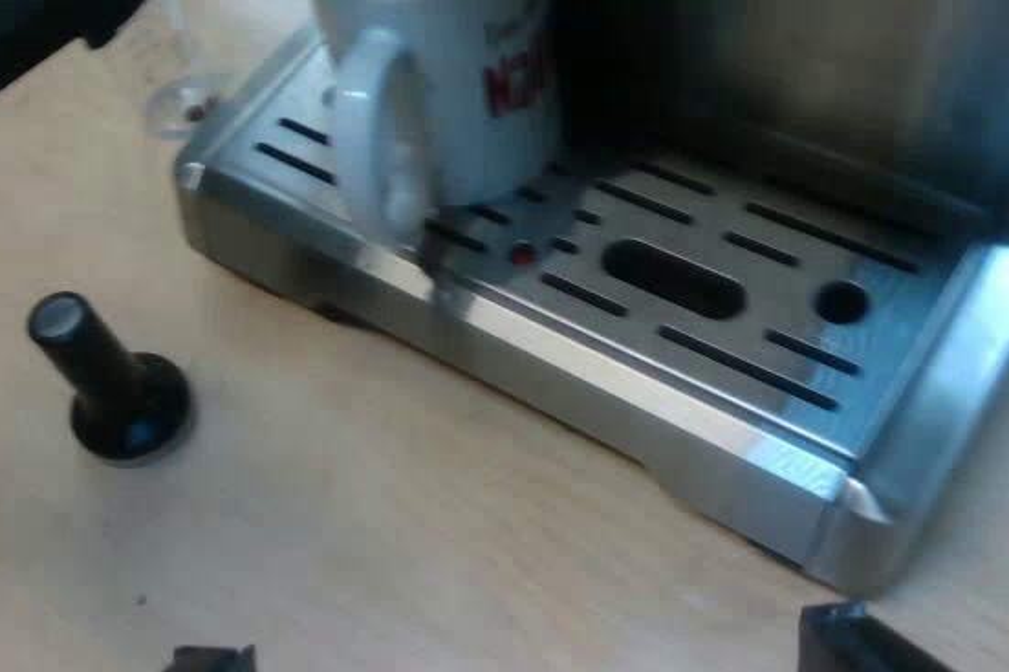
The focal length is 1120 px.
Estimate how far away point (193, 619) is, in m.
0.421
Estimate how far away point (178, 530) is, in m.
0.442
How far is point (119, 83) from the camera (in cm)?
53.3
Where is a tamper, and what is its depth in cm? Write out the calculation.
Location: (108, 385)
Endpoints: (28, 331), (174, 438)
Size in the image = sqrt((174 - 28)^2 + (438 - 331)^2) = 181 px
Real size: about 7.2 cm
Distance from the camera = focal length * real size / size in the image = 1120 * 7.2 / 181 = 44.6 cm
